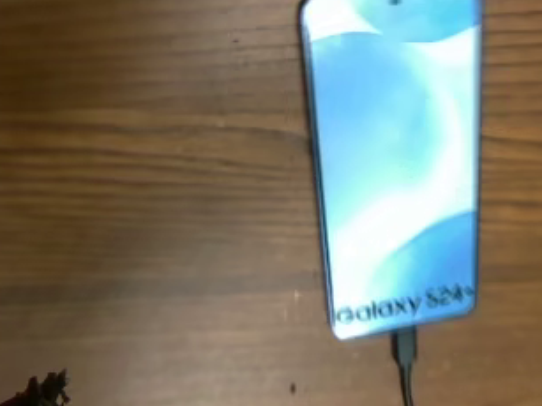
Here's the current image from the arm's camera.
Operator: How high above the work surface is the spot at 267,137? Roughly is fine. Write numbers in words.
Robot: Zero centimetres
